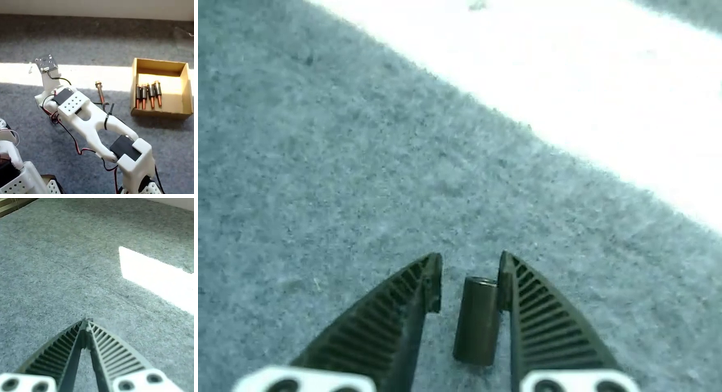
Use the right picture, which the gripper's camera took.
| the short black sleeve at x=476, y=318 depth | 15 cm |
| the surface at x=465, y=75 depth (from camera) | 18 cm |
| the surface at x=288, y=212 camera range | 19 cm |
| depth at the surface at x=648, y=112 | 16 cm |
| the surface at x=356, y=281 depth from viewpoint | 18 cm |
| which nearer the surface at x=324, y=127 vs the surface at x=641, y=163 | the surface at x=641, y=163 |
